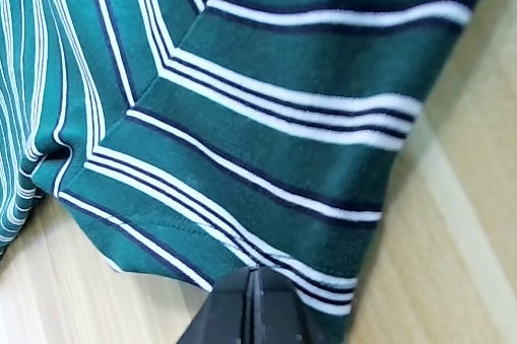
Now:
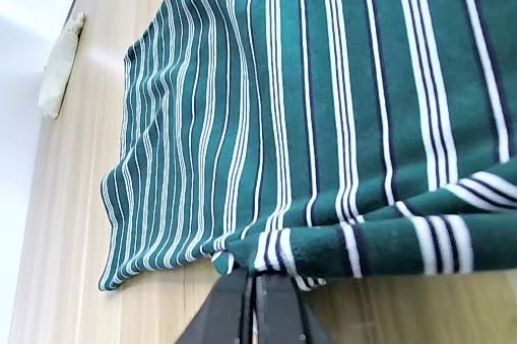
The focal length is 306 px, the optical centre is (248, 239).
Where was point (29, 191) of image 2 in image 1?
out of view
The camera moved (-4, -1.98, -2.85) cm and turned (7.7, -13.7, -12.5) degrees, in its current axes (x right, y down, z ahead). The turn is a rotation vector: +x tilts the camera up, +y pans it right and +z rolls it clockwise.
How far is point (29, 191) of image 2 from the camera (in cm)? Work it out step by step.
In image 1: out of view, so can't triangulate
Estimated depth: about 73.6 cm
